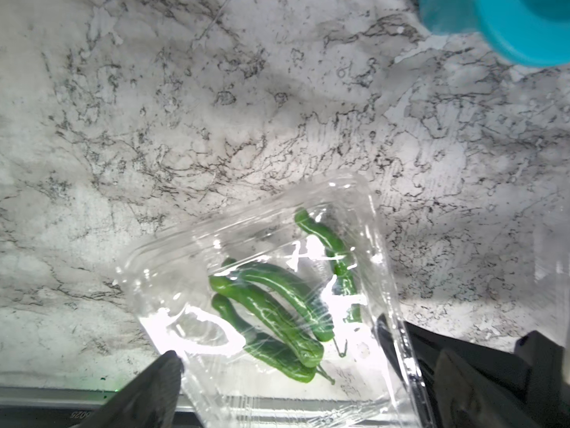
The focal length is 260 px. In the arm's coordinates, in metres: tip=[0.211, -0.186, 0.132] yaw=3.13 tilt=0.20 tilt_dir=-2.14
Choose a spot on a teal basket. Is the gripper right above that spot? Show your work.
Teal basket: pixel (546, 21)
Where the gripper would land: (285, 240)
Offset right in the image ≈ 0.087 m
Offset up in the image ≈ 0.110 m
Image right, in the arm's axes = (cos(yaw), sin(yaw)) = (cos(3.13), sin(3.13)) = (-1.000, 0.012)
Image up, in the arm's axes = (-sin(yaw), cos(yaw)) = (-0.012, -1.000)
Move = offset right × image right + offset up × image up = 0.087 × (-1.000, 0.012) + 0.110 × (-0.012, -1.000) = (-0.088, -0.109) m
Goal = tip + move = (0.211, -0.186) + (-0.088, -0.109) = (0.123, -0.295) m
Distance to move = √((-0.088)² + (-0.109)²) = 0.140 m
Lined up (within 0.02 m)? 0.140 ≥ 0.02, so no
